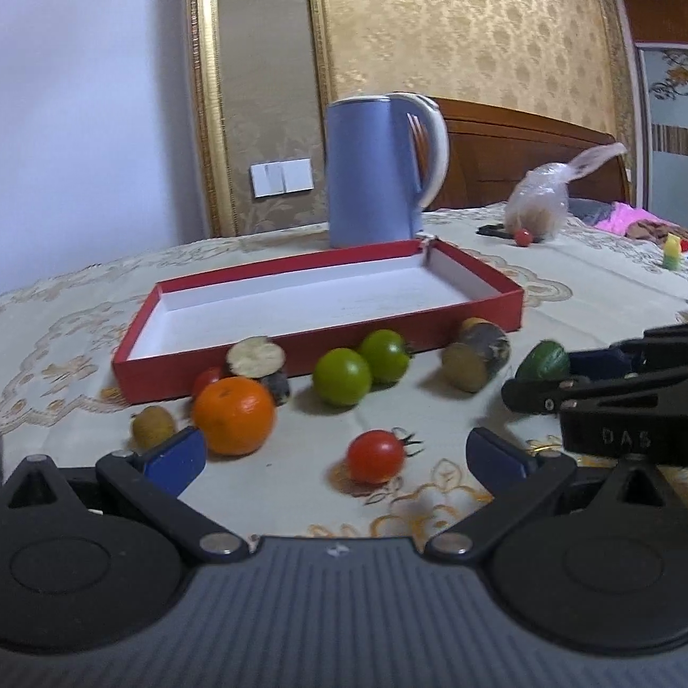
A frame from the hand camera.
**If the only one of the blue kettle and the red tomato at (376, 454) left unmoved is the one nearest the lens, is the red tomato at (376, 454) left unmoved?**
yes

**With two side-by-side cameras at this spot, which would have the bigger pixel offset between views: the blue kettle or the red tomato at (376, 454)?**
the red tomato

